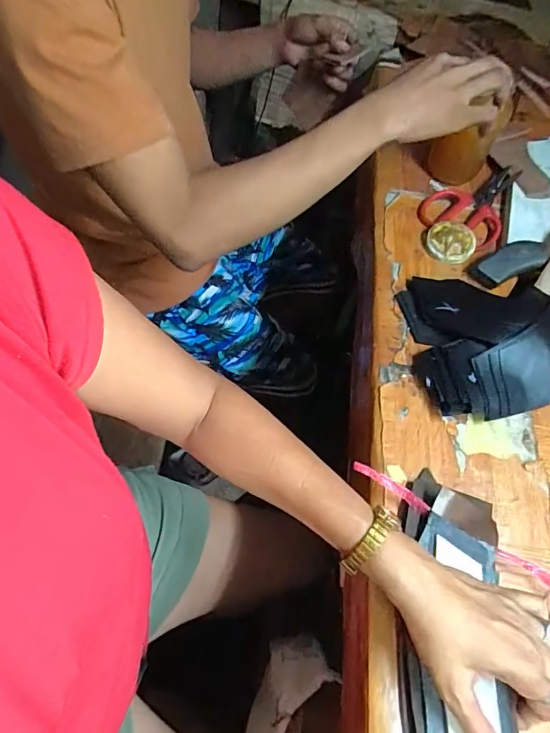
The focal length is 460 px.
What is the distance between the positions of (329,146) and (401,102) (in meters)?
0.088

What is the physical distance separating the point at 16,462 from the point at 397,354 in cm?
38.0

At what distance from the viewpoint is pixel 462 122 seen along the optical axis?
1.631 ft

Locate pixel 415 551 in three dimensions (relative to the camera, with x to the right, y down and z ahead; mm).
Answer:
(103, 136, 336)

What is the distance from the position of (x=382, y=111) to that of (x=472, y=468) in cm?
36.5

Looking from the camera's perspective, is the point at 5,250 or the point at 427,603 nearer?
the point at 5,250

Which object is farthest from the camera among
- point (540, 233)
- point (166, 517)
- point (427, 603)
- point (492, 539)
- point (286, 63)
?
point (286, 63)

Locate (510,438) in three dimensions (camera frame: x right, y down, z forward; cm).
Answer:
(23.3, 7.2, 45.3)

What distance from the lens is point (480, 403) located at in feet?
1.491

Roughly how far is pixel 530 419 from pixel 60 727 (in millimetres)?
453

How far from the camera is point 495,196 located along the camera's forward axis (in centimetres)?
63.6

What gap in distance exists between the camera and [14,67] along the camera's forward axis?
42.0 cm

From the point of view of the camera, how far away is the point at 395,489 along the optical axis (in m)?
0.397

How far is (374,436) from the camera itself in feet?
1.469

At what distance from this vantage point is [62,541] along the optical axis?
23.3 centimetres

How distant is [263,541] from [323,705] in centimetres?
21.1

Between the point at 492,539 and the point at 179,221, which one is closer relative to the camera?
the point at 492,539

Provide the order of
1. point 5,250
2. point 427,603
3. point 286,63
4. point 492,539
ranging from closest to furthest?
point 5,250, point 427,603, point 492,539, point 286,63

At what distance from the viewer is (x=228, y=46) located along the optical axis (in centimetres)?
79.9

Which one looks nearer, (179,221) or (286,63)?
(179,221)

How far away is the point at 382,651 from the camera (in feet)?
1.134

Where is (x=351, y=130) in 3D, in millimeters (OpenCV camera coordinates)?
(79, -241, 468)

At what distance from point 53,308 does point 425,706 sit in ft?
1.185
